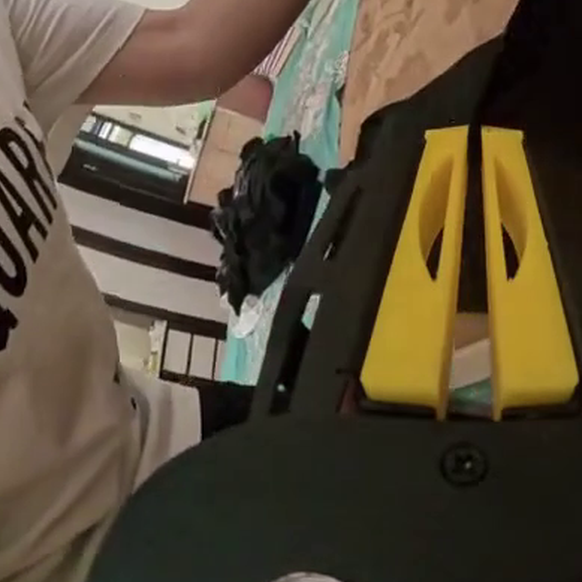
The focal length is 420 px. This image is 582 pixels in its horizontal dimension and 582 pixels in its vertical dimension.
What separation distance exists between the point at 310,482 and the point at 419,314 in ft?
0.110

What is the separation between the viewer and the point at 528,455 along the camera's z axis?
0.161ft

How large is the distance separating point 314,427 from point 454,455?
19 millimetres

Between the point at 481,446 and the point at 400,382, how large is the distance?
18 millimetres

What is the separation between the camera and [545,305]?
6.6 centimetres

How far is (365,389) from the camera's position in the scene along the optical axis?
0.071m

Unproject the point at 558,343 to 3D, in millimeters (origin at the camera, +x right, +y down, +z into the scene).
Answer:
(42, 11, 61)

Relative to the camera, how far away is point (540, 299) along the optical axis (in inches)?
2.61

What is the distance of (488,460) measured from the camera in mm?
51

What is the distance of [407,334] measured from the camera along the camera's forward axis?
0.235ft

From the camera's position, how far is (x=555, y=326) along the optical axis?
0.063 metres

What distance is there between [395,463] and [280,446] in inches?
0.63

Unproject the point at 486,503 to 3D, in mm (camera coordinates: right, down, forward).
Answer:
(21, 29, 48)

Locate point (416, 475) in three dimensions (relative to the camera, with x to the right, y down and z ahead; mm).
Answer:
(14, 25, 53)

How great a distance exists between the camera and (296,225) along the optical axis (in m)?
1.020

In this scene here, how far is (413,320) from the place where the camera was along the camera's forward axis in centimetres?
7.2
